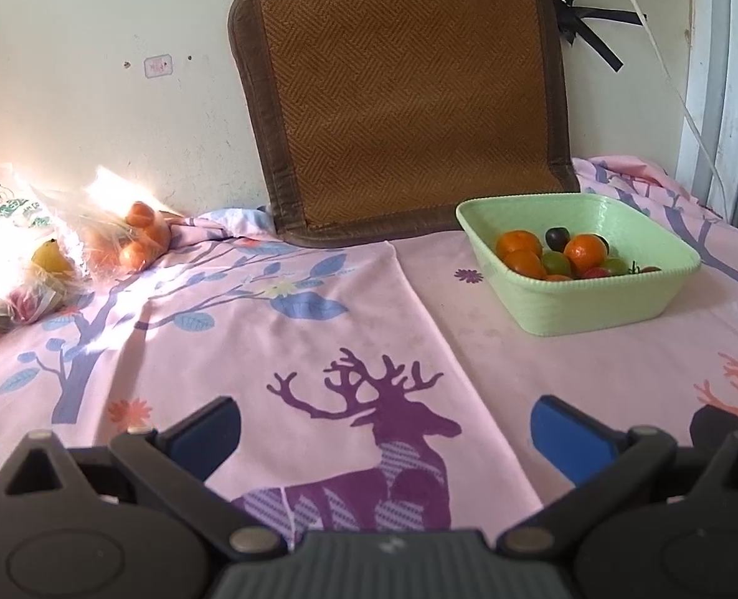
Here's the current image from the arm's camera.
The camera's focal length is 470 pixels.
What's the range from the camera to the brown woven mat @ (405, 94)? Not visible? Then just say 'null'.
Around 19.6 in.
What depth would a depth sensor at the camera report for pixel (393, 378)?
Around 11.6 in.
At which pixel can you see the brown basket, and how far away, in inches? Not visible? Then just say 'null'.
null
Estimate how far pixel (173, 37) lies from pixel (223, 106) in the physical scene.
Around 4.2 in.
What's the depth to the green basket @ (579, 301)? Not visible? Then just say 'null'.
Around 11.3 in.
